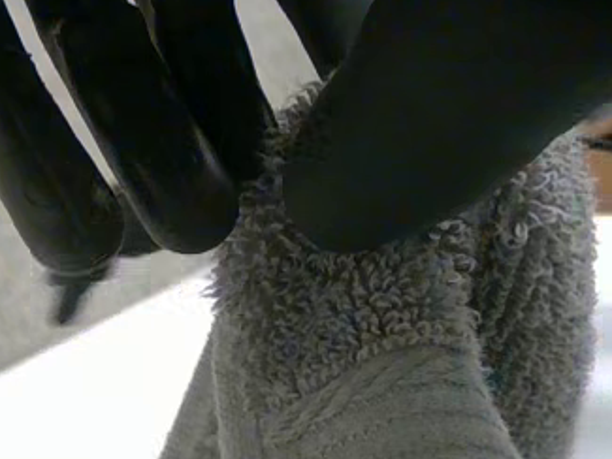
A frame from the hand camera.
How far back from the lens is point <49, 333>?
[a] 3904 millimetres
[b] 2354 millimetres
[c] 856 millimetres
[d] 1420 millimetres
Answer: [c] 856 millimetres
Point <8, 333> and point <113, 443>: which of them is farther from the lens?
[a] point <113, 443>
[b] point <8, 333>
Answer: [b] point <8, 333>
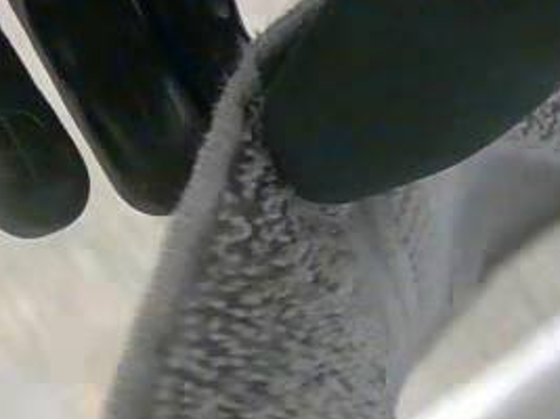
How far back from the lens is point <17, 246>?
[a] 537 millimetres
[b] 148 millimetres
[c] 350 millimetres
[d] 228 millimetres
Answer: [a] 537 millimetres
